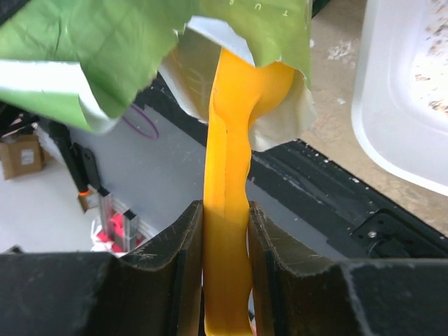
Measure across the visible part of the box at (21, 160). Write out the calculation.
Actual size ~ 29.4 cm
Endpoints: (16, 141), (25, 174)
Size in the image = sqrt((25 - 16)**2 + (174 - 141)**2) = 34 px
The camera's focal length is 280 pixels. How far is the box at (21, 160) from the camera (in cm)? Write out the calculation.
Depth = focal length * actual size / size in the image = 280 * 29.4 / 34 = 242.1 cm
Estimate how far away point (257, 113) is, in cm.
15.7
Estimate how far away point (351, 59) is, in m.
0.274
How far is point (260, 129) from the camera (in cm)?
18.2
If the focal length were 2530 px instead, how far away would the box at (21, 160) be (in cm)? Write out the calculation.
Depth = focal length * actual size / size in the image = 2530 * 29.4 / 34 = 2187.7 cm
